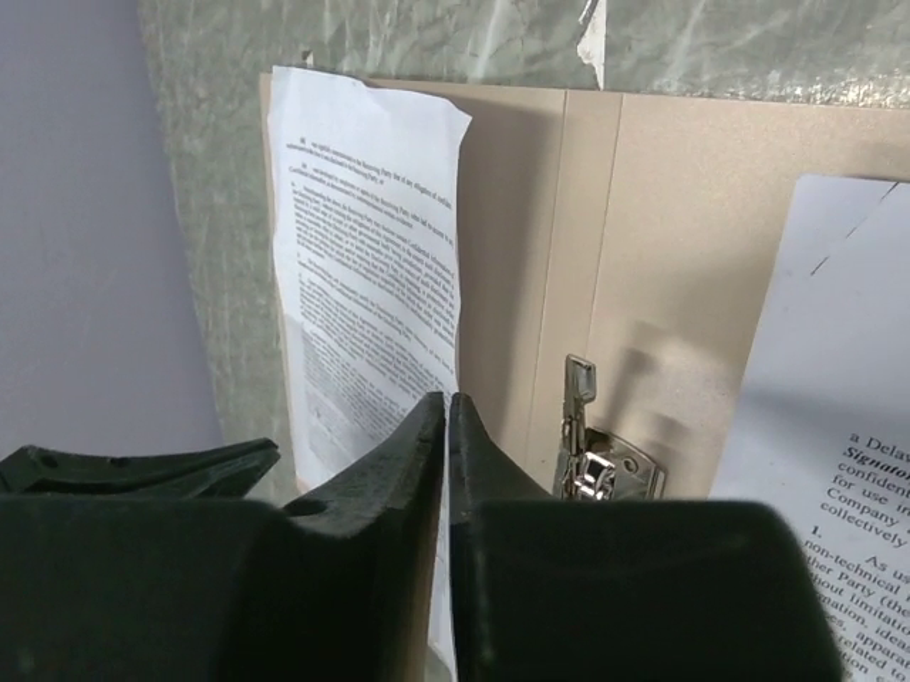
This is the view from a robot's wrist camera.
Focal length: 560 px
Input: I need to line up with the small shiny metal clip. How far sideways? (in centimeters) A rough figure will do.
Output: right by 5 cm
